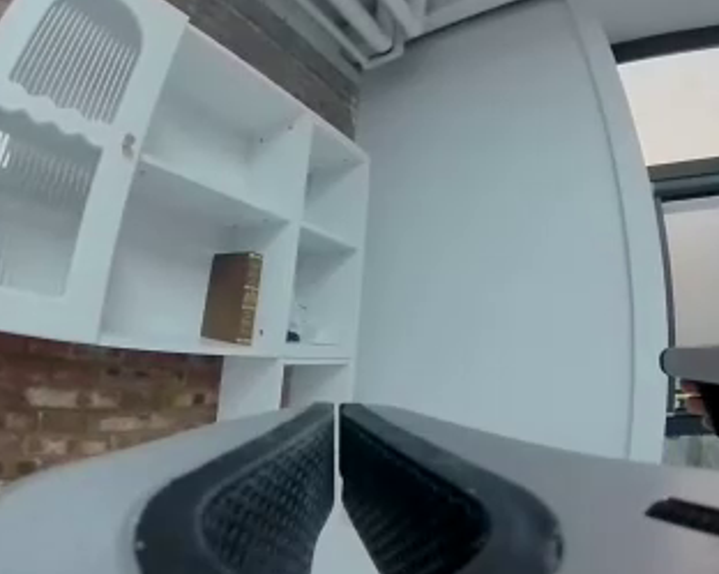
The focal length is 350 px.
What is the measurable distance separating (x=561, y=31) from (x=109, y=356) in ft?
6.333

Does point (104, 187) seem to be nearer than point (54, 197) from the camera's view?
Yes

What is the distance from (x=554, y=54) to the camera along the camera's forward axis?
3.646 feet

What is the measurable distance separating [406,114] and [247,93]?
921 mm

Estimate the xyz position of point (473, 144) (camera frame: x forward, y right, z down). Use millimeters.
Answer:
(1268, 460, -553)

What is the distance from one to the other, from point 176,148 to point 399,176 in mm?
937

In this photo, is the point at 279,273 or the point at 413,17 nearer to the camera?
the point at 279,273

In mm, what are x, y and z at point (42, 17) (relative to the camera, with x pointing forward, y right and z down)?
(316, -501, -412)

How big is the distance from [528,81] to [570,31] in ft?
1.001

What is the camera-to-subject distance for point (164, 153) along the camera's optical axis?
29.87 inches

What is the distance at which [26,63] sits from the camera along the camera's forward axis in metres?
0.318

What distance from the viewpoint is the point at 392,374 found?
1315 millimetres

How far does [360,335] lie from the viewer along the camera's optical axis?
1418 mm

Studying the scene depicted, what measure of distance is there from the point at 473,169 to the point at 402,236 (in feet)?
1.262

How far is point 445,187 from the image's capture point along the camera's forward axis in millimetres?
1309

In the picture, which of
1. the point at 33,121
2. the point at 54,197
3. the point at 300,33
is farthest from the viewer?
the point at 300,33

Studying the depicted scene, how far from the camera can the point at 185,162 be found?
81.0cm

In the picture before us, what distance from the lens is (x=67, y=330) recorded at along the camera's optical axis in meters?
0.414

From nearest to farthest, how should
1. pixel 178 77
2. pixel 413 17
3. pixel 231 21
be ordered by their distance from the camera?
pixel 178 77 → pixel 231 21 → pixel 413 17

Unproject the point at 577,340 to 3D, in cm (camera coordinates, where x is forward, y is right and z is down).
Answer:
(98.3, 65.9, 17.5)

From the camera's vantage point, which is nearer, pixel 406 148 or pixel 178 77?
pixel 178 77

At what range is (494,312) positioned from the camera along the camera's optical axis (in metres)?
1.142

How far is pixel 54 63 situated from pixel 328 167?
885 millimetres
